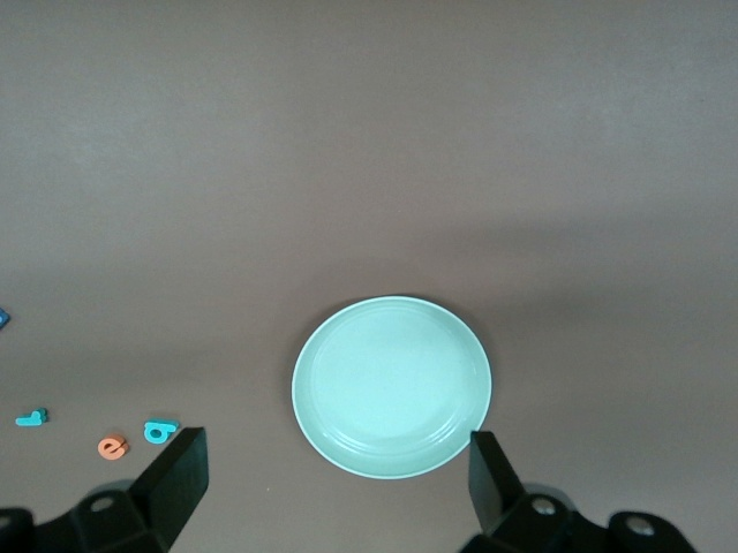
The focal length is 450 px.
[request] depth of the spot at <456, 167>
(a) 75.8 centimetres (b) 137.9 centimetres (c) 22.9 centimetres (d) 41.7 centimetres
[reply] (d) 41.7 centimetres
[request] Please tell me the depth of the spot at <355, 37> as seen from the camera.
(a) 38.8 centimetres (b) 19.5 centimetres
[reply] (a) 38.8 centimetres
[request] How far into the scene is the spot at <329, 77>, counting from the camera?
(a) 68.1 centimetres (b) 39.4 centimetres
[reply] (b) 39.4 centimetres
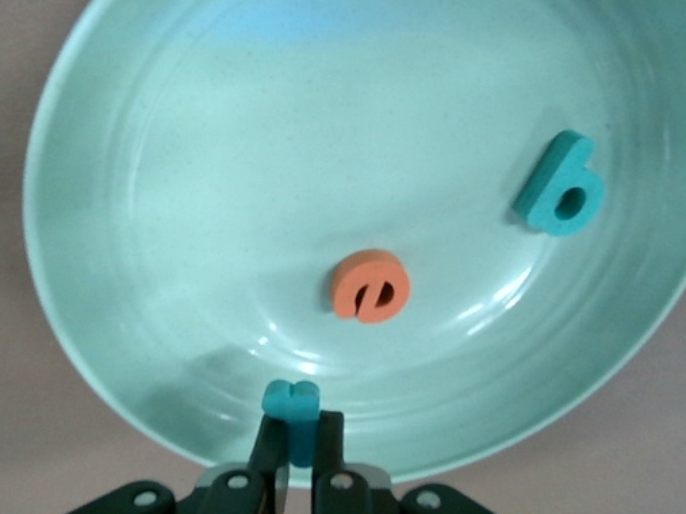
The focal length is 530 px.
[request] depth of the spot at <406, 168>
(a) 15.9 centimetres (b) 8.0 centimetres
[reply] (a) 15.9 centimetres
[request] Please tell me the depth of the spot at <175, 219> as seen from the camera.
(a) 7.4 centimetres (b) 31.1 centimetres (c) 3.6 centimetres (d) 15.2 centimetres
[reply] (d) 15.2 centimetres
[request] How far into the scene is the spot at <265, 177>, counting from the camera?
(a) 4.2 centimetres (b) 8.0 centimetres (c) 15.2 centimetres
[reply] (c) 15.2 centimetres
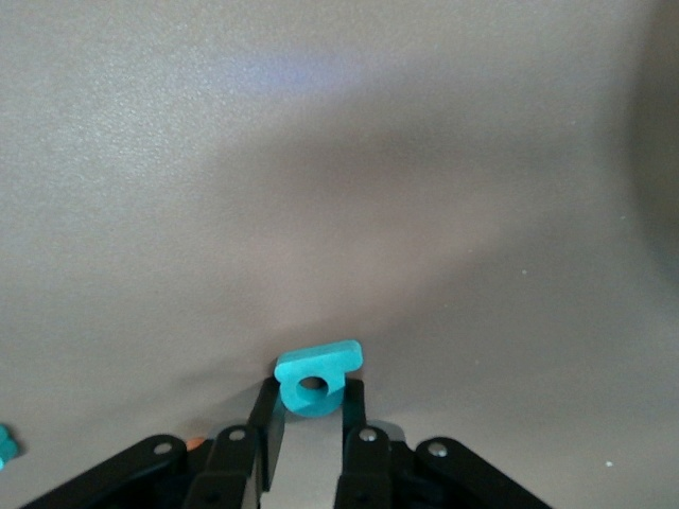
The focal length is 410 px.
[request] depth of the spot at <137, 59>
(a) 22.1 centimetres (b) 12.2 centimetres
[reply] (b) 12.2 centimetres
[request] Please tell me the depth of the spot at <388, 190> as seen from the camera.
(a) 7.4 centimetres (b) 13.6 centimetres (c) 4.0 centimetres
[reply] (b) 13.6 centimetres
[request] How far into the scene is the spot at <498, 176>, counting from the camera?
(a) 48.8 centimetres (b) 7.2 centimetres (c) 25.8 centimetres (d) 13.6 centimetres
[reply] (d) 13.6 centimetres
